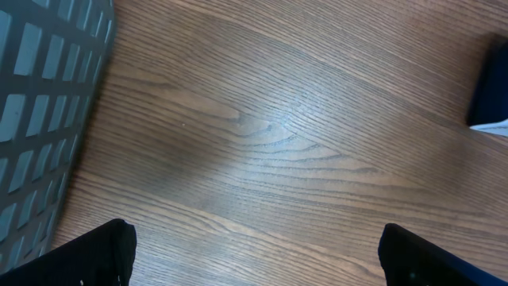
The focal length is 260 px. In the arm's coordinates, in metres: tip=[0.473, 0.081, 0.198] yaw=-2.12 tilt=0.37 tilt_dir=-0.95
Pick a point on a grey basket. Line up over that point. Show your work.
Grey basket: at (57, 32)
Going straight down, the gripper lands at: (227, 152)
Gap right in the image ≈ -0.102 m
Gap up in the image ≈ 0.090 m
Image right, in the arm's axes = (cos(yaw), sin(yaw)) = (cos(-2.12), sin(-2.12)) = (-0.522, -0.853)
Image up, in the arm's axes = (-sin(yaw), cos(yaw)) = (0.853, -0.522)
Move = gap right × image right + gap up × image up = -0.102 × (-0.522, -0.853) + 0.090 × (0.853, -0.522) = (0.130, 0.040) m
New position = tip + move = (0.473, 0.081) + (0.130, 0.040) = (0.603, 0.121) m
Length of the move = √(0.130² + 0.040²) = 0.136 m
Lined up already (within 0.02 m)? 0.136 ≥ 0.02, so no
